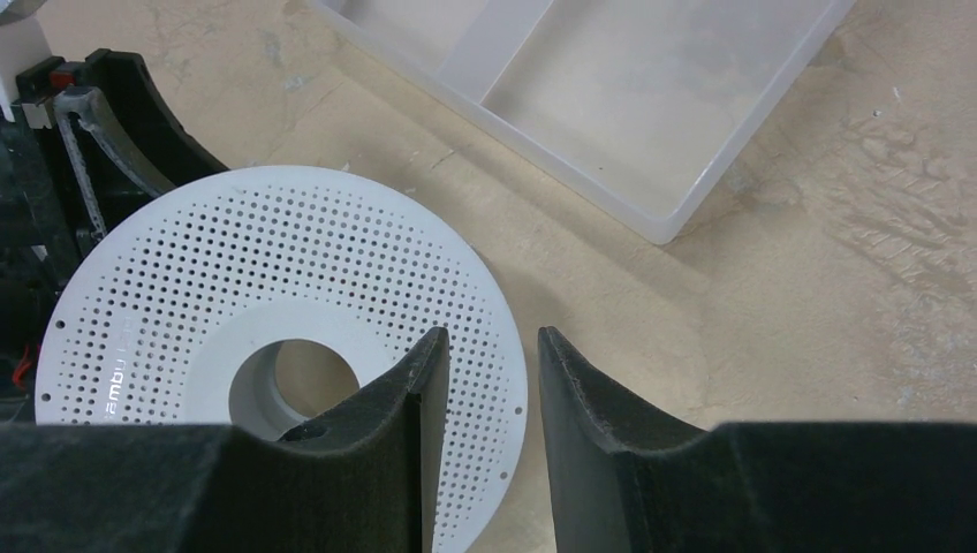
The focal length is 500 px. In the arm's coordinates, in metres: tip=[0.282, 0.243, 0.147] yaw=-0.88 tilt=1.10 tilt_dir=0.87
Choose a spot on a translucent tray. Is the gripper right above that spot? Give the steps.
Translucent tray: at (626, 89)
Spot straight below the gripper: (575, 352)
Offset right in the picture ~ 0.034 m
Offset up in the picture ~ 0.148 m
Picture right, in the arm's axes = (cos(yaw), sin(yaw)) = (cos(-0.88), sin(-0.88)) = (0.637, -0.771)
Picture up, in the arm's axes = (-sin(yaw), cos(yaw)) = (0.771, 0.637)
Move = offset right * picture right + offset up * picture up = 0.034 * (0.637, -0.771) + 0.148 * (0.771, 0.637) = (0.136, 0.068) m
Goal = tip + move = (0.282, 0.243) + (0.136, 0.068) = (0.418, 0.311) m
Distance to move = sqrt(0.136**2 + 0.068**2) = 0.152 m
Lined up (within 0.02 m)? 0.152 >= 0.02, so no
